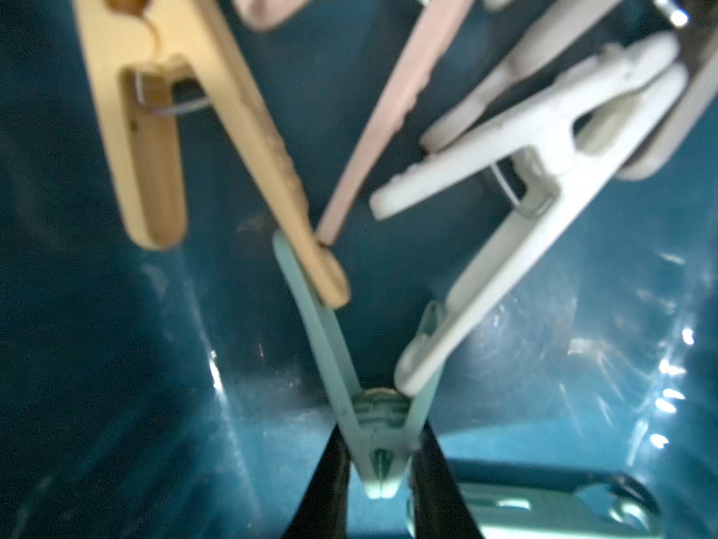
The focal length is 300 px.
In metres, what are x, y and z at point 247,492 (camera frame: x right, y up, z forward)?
(-0.036, -0.069, 0.103)

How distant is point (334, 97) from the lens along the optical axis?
60mm

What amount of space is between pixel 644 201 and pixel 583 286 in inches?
0.85

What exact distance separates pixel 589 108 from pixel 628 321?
0.180 feet

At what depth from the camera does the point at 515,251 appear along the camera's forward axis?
6.0cm

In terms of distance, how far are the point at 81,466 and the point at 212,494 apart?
43 millimetres

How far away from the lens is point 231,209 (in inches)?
2.78

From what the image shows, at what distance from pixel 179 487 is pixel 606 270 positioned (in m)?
0.122

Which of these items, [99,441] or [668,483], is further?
[668,483]

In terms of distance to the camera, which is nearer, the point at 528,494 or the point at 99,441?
the point at 99,441

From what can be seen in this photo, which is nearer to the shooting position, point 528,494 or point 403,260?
point 403,260

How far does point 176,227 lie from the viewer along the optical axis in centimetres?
6.7

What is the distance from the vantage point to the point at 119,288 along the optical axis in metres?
0.070

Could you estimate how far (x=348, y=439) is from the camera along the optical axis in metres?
0.076

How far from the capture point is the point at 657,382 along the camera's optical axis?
3.19 inches

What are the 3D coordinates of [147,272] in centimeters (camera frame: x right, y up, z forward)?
(-5.0, -0.1, 7.5)

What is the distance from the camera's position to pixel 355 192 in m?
0.062

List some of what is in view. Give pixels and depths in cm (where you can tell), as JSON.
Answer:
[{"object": "beige clothespin", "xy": [253, 143]}, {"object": "white clothespin", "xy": [534, 163], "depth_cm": 5.5}, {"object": "dark bin", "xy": [67, 326], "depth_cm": 6.2}, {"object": "pale green clothespin", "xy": [325, 336]}]
